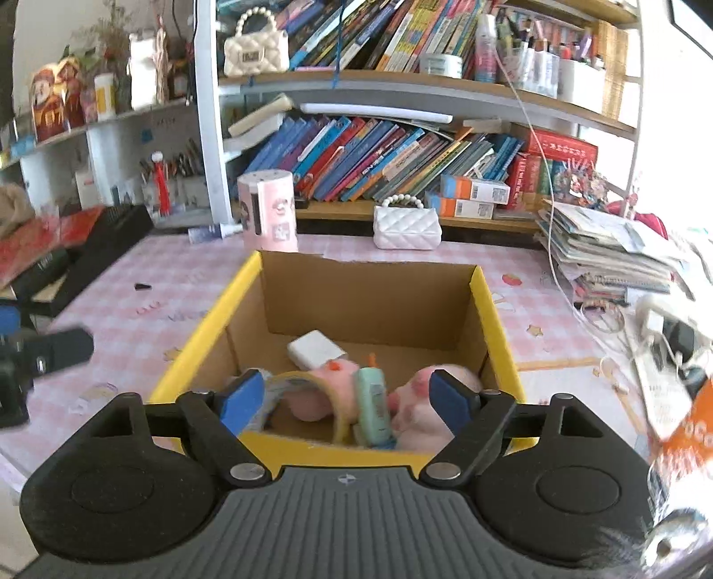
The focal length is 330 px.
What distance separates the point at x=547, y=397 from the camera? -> 31.7 cm
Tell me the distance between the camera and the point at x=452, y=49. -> 51.0 cm
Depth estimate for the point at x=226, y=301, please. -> 28.3 cm
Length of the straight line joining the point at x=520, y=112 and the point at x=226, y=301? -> 81.9 cm
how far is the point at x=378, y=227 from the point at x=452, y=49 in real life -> 41.3 cm
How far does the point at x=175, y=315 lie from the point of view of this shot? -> 44.5 cm
